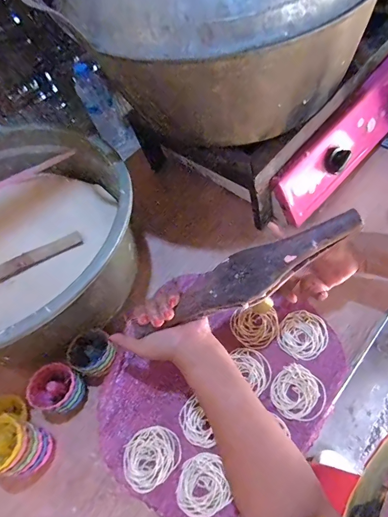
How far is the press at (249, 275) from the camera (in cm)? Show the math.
Endpoints: (161, 327), (360, 227)
Real span ≈ 28.1 cm
Span in the image = √((360 − 161)² + (327 − 227)²) = 223 px
Focal length ≈ 340 px
Depth = focal length × real span / span in the image = 340 × 28.1 / 223 = 42.8 cm
